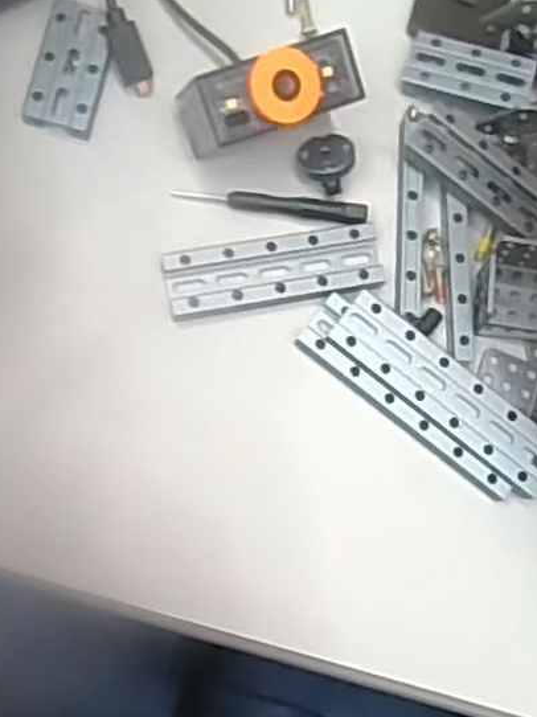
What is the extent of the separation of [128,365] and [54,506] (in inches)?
2.16

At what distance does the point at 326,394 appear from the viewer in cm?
31.4

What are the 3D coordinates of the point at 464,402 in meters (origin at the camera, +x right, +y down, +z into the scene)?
(0.072, 0.017, 0.307)

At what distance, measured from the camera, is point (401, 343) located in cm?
30.8

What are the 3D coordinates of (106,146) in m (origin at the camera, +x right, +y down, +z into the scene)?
(-0.060, -0.078, 0.323)

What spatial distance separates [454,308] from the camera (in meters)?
0.319

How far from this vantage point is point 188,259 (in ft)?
1.012

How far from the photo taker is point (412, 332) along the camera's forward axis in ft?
1.017

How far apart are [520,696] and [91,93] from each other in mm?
273

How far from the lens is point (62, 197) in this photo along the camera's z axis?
317 millimetres

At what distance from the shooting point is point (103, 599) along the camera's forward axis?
0.285 m

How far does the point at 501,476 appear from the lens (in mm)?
305

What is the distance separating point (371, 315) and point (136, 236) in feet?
0.297

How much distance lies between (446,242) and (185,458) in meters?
0.128

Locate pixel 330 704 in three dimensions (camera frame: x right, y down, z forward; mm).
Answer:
(34, 189, 447)

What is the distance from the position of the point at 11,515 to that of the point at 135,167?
0.442ft

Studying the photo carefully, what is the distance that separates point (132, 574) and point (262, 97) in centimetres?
16.7

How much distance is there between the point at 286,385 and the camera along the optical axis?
0.311m
